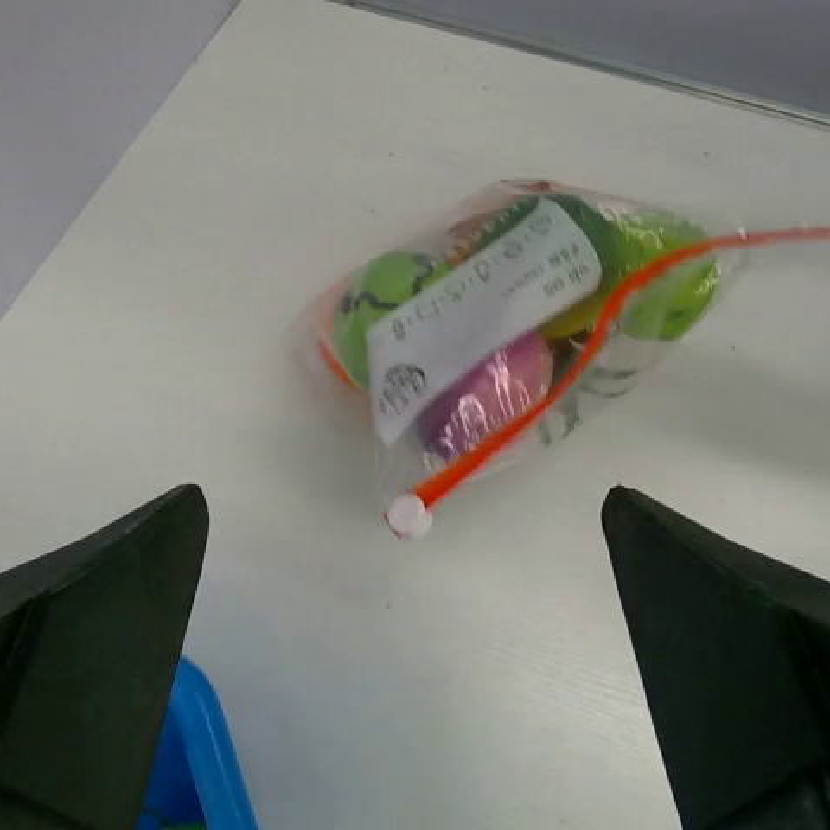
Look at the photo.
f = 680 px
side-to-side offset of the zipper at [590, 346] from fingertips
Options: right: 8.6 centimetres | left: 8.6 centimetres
right: 8.6 centimetres
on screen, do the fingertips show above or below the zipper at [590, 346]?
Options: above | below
below
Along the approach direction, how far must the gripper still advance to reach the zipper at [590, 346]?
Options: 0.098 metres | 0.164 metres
0.164 metres
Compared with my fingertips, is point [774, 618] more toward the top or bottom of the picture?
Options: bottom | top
bottom
